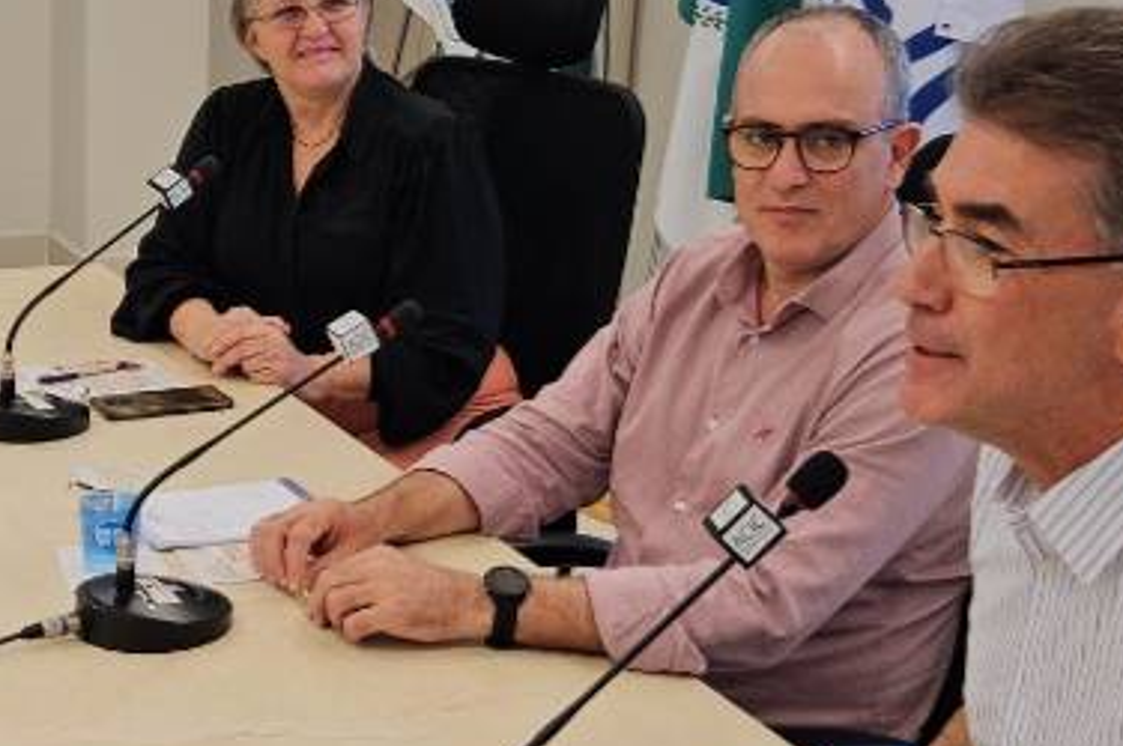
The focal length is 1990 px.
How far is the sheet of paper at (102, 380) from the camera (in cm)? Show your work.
Edges: (22, 390), (172, 370)
Physical size across the view ≈ 19.7 cm
Size in pixels = √((172 − 22)² + (390 − 370)²) = 151 px
Depth = focal length × physical size / size in pixels = 1990 × 19.7 / 151 = 259.6 cm
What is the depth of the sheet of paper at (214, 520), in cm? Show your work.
Edges: (142, 513), (307, 498)
Physical size across the view ≈ 17.4 cm
Size in pixels = √((307 − 142)² + (513 − 498)²) = 166 px
Depth = focal length × physical size / size in pixels = 1990 × 17.4 / 166 = 208.6 cm
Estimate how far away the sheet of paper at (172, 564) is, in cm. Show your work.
Edges: (57, 568), (252, 566)
Physical size across the view ≈ 19.1 cm
Size in pixels = √((252 − 57)² + (568 − 566)²) = 195 px
Depth = focal length × physical size / size in pixels = 1990 × 19.1 / 195 = 194.9 cm
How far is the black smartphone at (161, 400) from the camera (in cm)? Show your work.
Edges: (92, 410), (229, 396)
Physical size across the view ≈ 17.2 cm
Size in pixels = √((229 − 92)² + (410 − 396)²) = 138 px
Depth = focal length × physical size / size in pixels = 1990 × 17.2 / 138 = 248.0 cm
